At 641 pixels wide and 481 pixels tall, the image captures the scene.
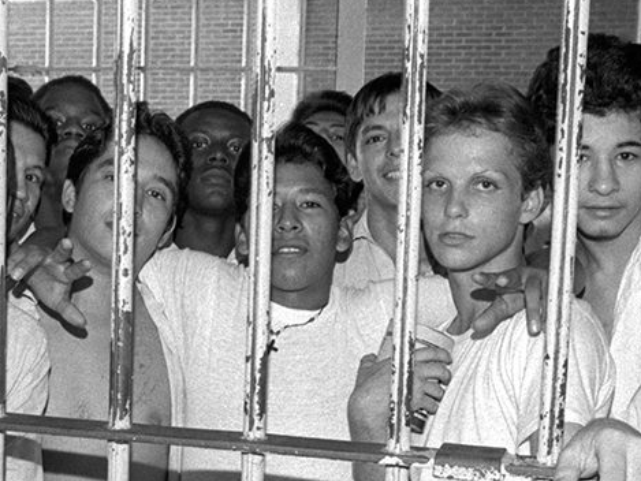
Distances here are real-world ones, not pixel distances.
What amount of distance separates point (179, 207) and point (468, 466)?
1484mm

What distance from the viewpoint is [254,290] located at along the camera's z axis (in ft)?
3.64

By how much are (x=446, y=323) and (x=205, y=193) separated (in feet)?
4.22

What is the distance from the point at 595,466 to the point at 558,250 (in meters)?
0.23

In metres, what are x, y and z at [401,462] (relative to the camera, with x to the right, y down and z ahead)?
(0.08, 0.23, 1.09)

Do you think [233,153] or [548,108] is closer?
[548,108]

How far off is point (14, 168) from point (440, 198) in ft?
2.41

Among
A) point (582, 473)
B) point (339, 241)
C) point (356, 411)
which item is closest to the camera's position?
point (582, 473)

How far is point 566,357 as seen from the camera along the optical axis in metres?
1.06

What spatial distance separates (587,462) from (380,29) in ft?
35.5

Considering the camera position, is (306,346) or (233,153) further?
(233,153)

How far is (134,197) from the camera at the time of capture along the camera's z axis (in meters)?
1.17

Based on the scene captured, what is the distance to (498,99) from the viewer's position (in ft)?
5.52

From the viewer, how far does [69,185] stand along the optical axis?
2.11 m

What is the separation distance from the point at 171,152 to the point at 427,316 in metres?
0.60

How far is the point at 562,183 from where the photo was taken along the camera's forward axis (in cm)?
105

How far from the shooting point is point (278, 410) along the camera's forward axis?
72.9 inches

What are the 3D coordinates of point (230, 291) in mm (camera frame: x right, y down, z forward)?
(-167, 95, 1920)

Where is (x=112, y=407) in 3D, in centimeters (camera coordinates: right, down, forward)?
(-24, 19, 119)

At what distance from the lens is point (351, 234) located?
259cm

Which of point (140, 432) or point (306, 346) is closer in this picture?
point (140, 432)

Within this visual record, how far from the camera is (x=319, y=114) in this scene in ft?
11.6

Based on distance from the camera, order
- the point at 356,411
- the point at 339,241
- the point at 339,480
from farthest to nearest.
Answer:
1. the point at 339,241
2. the point at 339,480
3. the point at 356,411
